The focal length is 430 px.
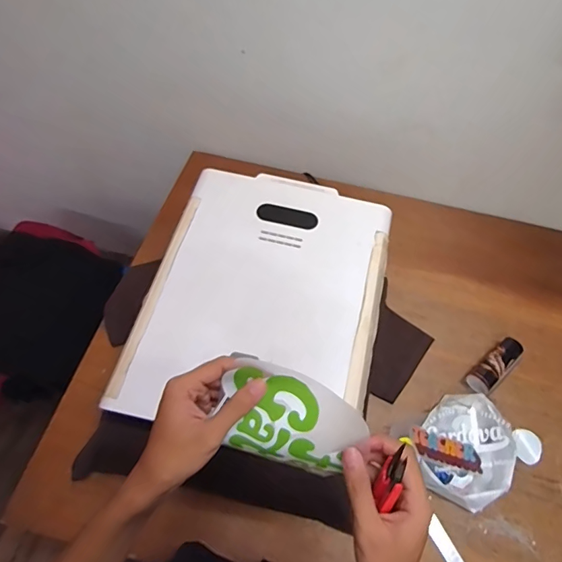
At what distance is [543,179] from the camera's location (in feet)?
3.22

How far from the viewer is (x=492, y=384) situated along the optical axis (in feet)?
2.73

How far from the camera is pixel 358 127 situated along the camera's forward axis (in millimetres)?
1105

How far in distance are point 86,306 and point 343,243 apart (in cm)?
98.0

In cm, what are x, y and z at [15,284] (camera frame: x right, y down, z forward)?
(-75.5, 0.7, 127.8)

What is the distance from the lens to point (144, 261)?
38.80 inches

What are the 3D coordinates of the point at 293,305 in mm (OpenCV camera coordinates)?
(25, 43, 766)

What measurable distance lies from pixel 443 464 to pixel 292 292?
0.42 m

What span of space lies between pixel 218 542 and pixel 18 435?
43.94 inches

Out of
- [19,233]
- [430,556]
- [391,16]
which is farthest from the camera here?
[19,233]

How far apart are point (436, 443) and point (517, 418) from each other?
7.92 inches

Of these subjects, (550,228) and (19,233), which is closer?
(550,228)

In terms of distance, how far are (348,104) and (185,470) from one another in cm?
96.8

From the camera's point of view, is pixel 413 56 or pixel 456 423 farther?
pixel 413 56

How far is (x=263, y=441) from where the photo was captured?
376mm

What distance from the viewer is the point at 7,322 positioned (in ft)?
4.29

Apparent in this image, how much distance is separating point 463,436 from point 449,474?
75 mm

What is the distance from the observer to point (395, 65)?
96.5 cm

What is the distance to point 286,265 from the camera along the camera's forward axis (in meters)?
0.80

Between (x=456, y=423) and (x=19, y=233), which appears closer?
(x=456, y=423)

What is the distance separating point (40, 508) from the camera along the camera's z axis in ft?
2.47

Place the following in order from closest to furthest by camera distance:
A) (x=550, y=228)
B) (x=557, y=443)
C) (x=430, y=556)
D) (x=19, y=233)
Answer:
(x=430, y=556) < (x=557, y=443) < (x=550, y=228) < (x=19, y=233)

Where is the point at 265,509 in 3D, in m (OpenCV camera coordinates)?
(-0.024, 0.397, 0.750)
